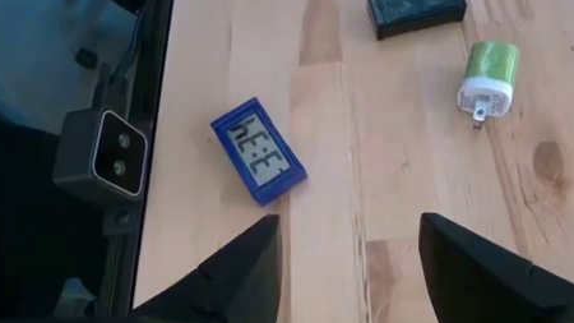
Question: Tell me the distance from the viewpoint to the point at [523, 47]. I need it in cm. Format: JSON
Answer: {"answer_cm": 26.3}

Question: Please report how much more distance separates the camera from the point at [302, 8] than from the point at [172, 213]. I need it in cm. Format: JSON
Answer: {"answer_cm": 4.4}

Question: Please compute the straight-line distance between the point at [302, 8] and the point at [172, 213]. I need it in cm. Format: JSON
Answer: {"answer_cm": 17.7}

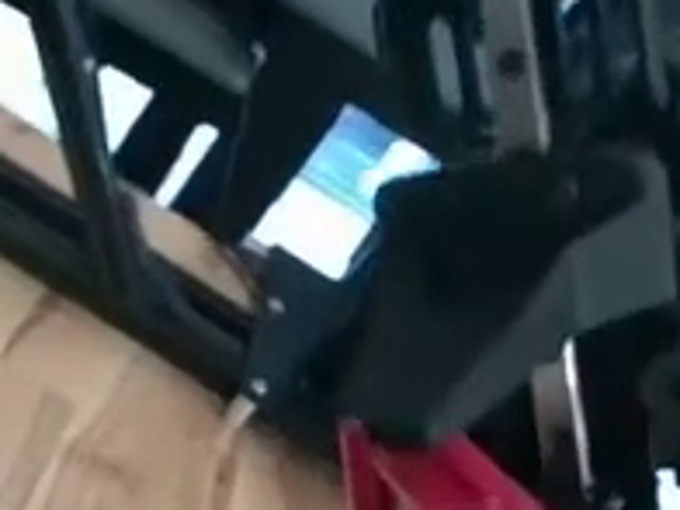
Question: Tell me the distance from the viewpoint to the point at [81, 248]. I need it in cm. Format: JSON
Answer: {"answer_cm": 61.1}

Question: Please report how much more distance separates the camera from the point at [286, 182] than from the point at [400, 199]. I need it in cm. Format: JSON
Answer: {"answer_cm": 75.8}

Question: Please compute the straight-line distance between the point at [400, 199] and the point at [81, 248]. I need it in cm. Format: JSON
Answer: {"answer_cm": 40.8}

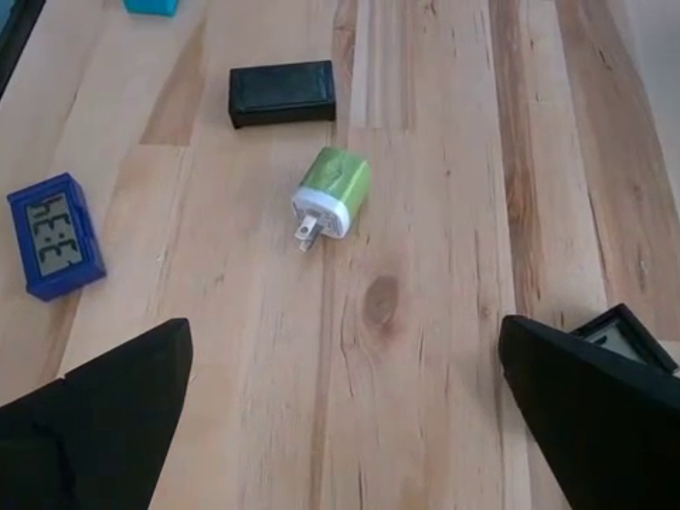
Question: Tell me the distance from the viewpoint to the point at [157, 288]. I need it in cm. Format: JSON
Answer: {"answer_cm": 23.3}

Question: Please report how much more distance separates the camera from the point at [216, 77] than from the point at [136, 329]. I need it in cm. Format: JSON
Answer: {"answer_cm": 6.7}

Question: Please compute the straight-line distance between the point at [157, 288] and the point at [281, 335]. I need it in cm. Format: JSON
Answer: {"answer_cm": 7.0}

